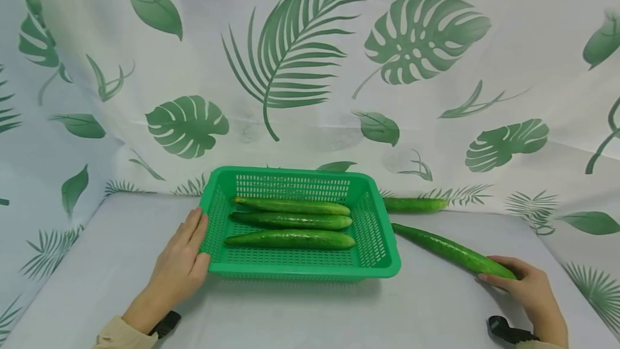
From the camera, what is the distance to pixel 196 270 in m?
0.403

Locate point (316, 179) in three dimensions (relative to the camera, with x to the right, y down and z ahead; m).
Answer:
(0.014, 0.012, 0.638)

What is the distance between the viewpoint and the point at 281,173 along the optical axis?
61.2cm

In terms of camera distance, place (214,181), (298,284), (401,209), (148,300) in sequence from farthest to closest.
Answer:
(401,209) > (214,181) > (298,284) > (148,300)

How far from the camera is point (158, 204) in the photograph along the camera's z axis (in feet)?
2.109

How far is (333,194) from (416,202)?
7.84 inches

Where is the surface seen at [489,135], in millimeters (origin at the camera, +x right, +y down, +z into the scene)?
(309, -74, 520)

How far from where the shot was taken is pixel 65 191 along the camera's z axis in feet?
1.633

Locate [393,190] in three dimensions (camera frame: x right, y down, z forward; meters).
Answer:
(0.193, 0.041, 0.685)

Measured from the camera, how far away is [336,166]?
62.5 cm

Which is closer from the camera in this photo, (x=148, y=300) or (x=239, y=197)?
(x=148, y=300)

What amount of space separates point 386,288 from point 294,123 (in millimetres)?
383

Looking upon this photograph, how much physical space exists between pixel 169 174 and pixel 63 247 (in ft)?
0.791

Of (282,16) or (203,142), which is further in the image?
(203,142)

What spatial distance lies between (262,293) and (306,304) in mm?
81

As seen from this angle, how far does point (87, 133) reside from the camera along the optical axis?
18.86 inches

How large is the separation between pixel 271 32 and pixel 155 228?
474 mm

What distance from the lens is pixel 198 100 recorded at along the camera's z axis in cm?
49.1

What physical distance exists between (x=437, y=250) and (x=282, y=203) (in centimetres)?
34.0

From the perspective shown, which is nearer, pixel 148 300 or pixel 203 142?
pixel 148 300

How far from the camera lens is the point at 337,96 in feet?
1.579

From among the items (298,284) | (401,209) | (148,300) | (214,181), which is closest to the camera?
(148,300)

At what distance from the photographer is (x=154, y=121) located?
0.483 metres
